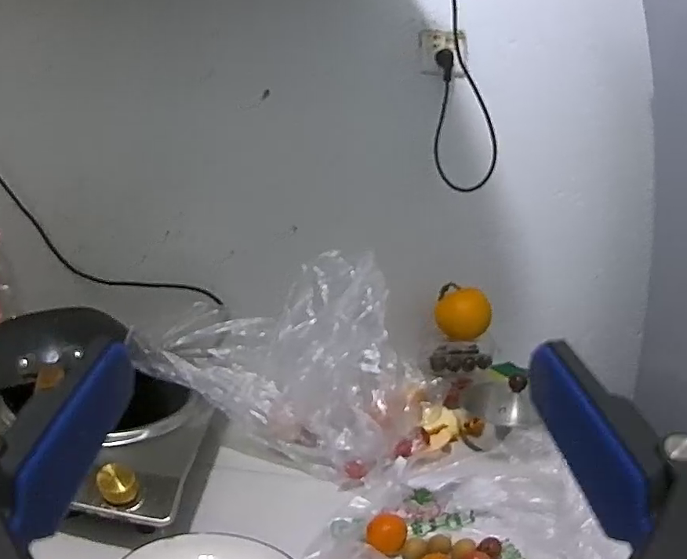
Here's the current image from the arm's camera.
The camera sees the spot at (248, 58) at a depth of 782 mm.
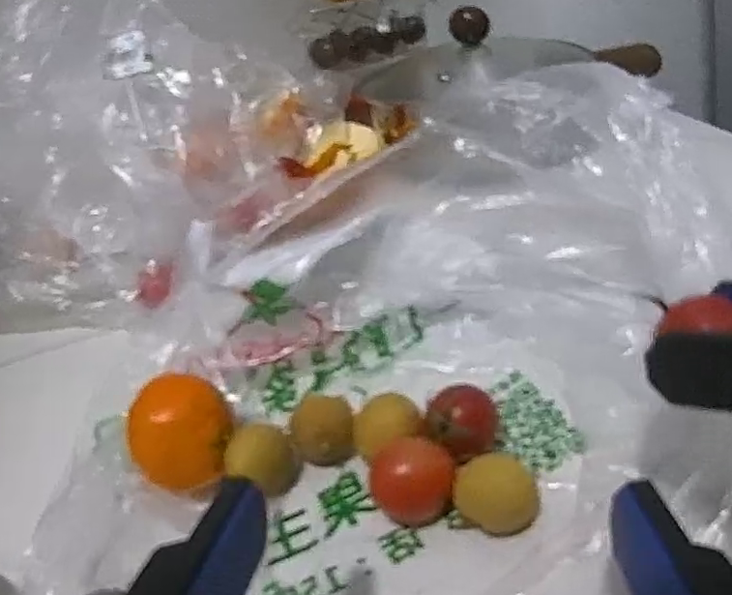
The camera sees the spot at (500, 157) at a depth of 231 mm.
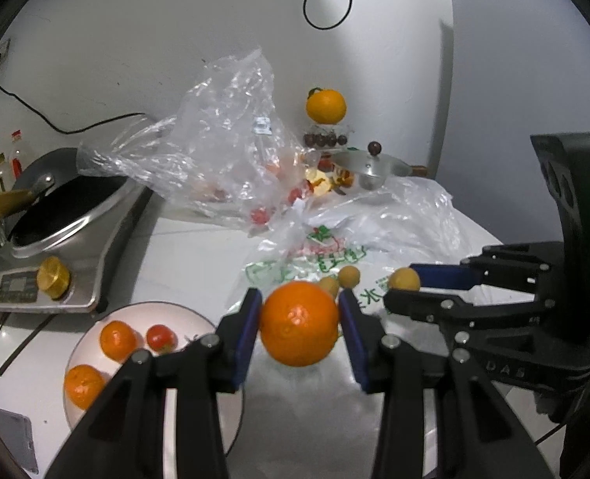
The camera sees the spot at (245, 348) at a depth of 81 mm.
